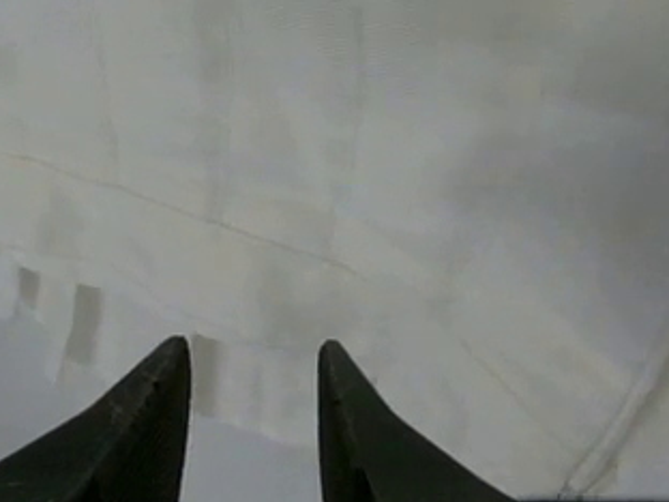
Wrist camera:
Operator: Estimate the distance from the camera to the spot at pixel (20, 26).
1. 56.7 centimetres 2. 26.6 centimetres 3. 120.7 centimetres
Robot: 2. 26.6 centimetres
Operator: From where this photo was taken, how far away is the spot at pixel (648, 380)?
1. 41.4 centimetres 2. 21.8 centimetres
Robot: 2. 21.8 centimetres
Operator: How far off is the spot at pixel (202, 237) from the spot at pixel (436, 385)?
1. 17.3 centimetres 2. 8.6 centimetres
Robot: 2. 8.6 centimetres
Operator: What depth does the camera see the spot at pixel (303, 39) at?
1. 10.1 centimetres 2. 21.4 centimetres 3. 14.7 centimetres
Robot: 2. 21.4 centimetres
